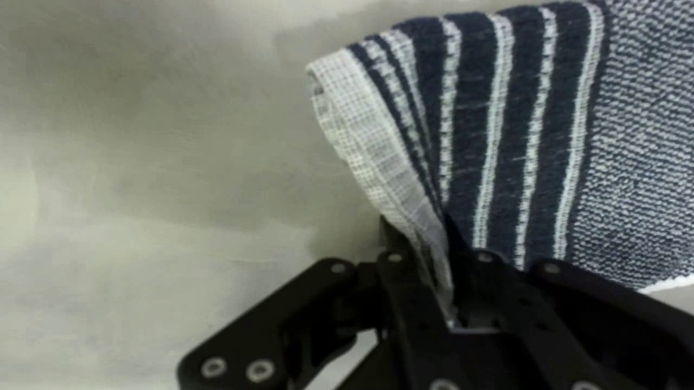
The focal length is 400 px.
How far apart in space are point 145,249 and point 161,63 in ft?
0.23

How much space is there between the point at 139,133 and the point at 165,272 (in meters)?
0.06

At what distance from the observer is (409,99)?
0.13 meters

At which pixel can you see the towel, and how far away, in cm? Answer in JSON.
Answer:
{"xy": [640, 162], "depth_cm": 17.1}

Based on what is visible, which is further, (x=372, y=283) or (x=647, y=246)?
(x=647, y=246)

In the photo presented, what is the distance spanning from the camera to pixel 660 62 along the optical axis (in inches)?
5.99

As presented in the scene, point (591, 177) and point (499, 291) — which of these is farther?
point (591, 177)

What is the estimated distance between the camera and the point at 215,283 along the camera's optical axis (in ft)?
0.54

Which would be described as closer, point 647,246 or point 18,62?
point 18,62

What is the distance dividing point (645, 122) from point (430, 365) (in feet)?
0.50

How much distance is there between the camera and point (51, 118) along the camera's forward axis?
0.12 m

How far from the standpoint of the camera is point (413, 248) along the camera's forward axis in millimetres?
141

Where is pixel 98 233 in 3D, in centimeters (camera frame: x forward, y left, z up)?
(14.3, 8.9, -1.3)

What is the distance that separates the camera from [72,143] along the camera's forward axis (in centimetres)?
12.8

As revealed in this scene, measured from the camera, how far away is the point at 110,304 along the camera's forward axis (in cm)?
15.7

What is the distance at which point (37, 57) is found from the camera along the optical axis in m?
0.12

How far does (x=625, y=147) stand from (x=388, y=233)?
108 millimetres

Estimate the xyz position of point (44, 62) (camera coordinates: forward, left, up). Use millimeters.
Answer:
(117, 89, 39)
